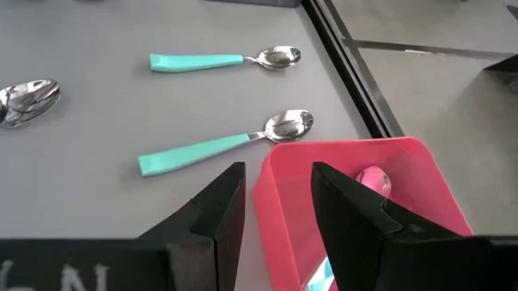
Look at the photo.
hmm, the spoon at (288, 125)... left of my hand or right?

Hmm, right.

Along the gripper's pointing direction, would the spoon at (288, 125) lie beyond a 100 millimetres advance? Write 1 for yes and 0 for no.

1

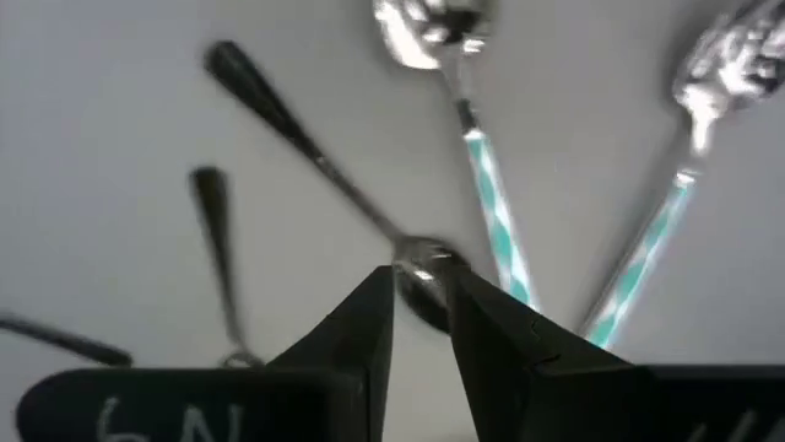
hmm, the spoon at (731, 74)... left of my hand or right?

Hmm, right.

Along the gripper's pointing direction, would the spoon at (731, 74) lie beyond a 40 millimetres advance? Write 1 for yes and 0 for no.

1

